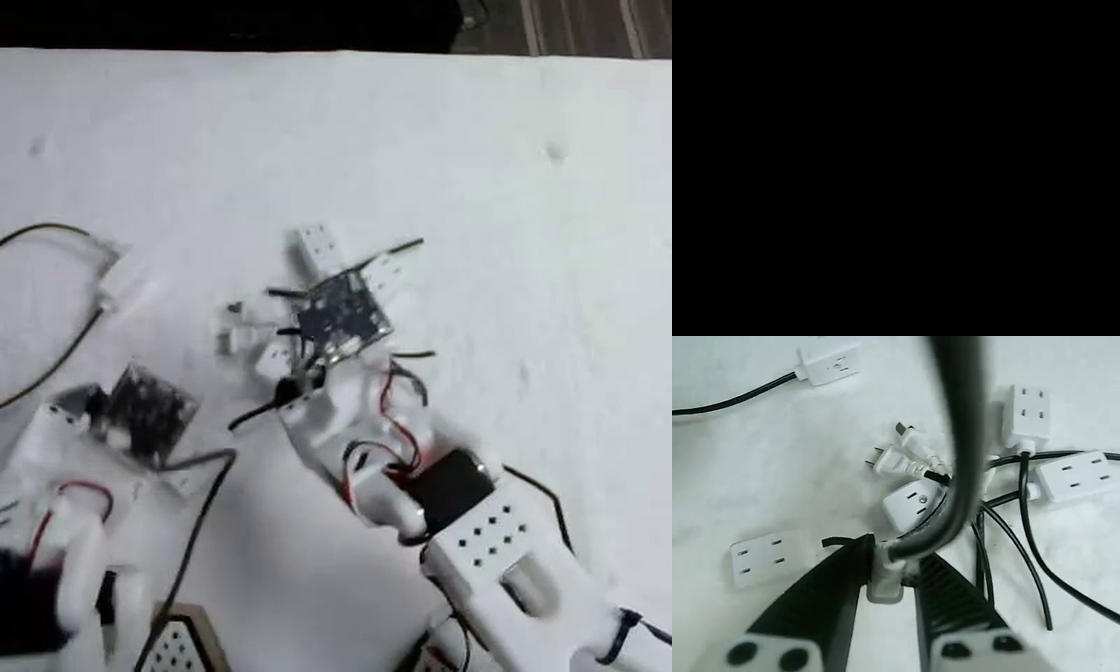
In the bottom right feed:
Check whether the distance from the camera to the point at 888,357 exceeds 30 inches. no
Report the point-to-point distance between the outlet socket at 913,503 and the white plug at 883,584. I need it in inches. 3.7 inches
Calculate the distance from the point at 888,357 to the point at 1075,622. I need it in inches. 9.8 inches
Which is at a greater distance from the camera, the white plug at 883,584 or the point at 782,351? the point at 782,351
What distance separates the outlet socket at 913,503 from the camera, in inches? 8.1 inches
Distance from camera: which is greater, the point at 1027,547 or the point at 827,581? the point at 1027,547
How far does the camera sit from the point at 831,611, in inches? 3.6 inches
